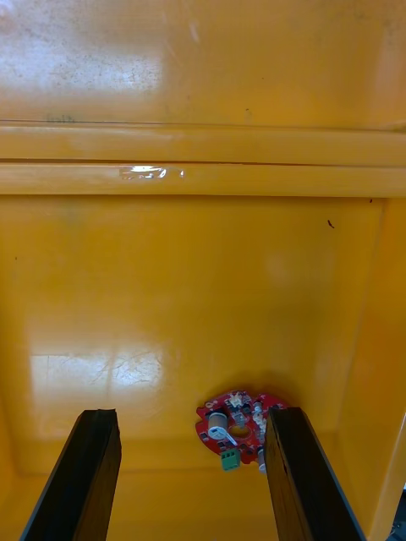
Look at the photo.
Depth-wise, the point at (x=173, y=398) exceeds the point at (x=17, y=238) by 2.1 inches.
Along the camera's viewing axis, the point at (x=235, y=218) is 9.3 inches out.
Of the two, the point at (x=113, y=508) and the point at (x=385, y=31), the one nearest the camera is the point at (x=385, y=31).
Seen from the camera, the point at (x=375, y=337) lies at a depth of 9.9 inches.
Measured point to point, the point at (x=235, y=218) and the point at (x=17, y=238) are 6.1 inches apart.
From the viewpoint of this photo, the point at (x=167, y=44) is 7.8 inches away.
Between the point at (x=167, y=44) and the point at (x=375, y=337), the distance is 9.9 inches.
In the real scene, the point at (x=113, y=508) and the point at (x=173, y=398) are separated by 4.5 inches, point to point.
